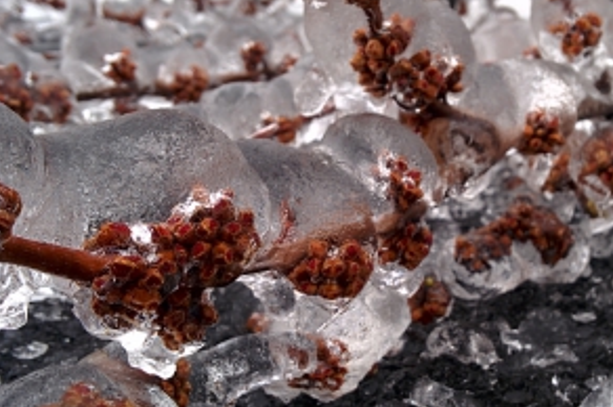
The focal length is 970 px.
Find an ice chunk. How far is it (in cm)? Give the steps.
Pixel: (139, 173)
Opposite edges: (49, 183), (244, 160)
Span in the image = √((244 - 49)² + (183 - 160)²) = 196 px
True span ≈ 2.0 cm
Depth = focal length × true span / span in the image = 970 × 2.0 / 196 = 9.9 cm
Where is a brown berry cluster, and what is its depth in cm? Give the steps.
Pixel: (173, 267)
Opposite edges: (99, 315), (252, 215)
Span in the image = √((252 - 99)² + (315 - 215)²) = 183 px
True span ≈ 1.8 cm
Depth = focal length × true span / span in the image = 970 × 1.8 / 183 = 9.5 cm
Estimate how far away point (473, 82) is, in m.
0.135
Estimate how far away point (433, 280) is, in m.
0.149
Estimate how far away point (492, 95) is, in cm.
13.6
